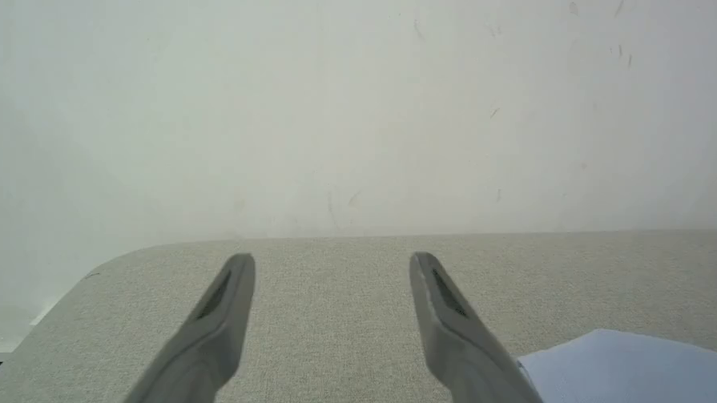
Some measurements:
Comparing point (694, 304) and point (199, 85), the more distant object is point (199, 85).
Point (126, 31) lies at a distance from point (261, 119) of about 20.4 cm.
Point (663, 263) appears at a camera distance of 37.3 cm.
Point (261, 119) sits 56.6 cm from the camera.
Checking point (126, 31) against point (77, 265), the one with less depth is point (126, 31).
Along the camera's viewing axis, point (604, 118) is 59.5 cm out.
